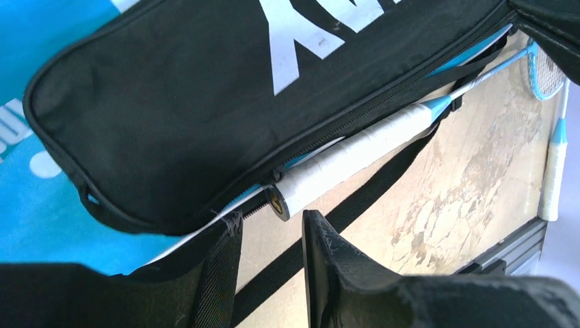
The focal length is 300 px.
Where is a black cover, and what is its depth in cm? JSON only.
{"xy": [169, 114], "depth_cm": 14.4}
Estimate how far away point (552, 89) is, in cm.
47.3
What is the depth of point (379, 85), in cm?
18.1
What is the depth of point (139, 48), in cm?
13.5
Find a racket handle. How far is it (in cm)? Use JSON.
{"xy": [317, 175], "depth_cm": 19.2}
